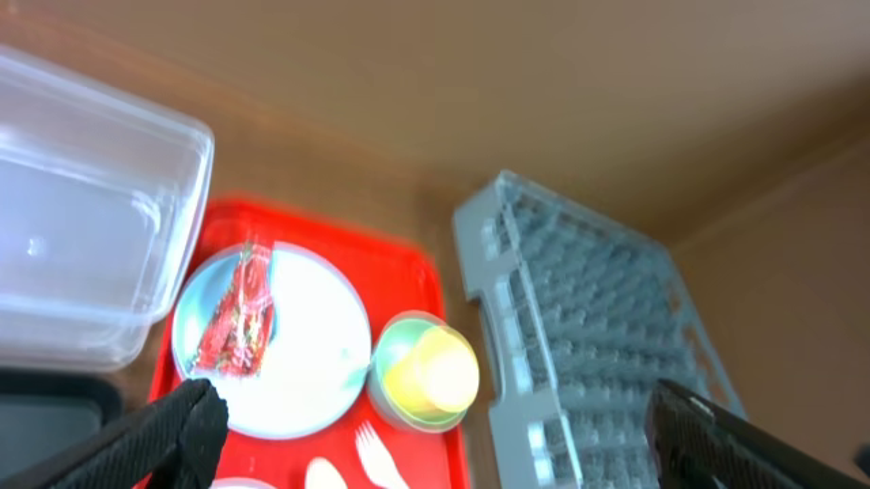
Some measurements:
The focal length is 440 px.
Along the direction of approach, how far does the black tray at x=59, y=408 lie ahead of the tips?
15.2 cm

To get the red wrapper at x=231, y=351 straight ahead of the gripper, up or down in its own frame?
Down

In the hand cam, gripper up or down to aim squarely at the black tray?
Down

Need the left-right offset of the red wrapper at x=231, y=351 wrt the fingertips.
17.8 cm to the left

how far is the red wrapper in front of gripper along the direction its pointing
23.3 cm

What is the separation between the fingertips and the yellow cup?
32.4 cm

